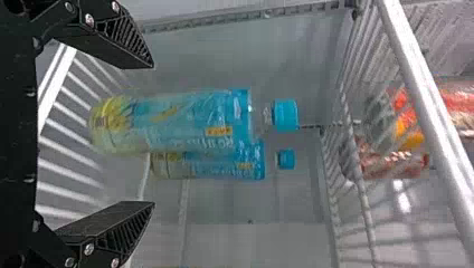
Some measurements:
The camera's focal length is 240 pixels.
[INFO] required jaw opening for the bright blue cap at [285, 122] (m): 0.023
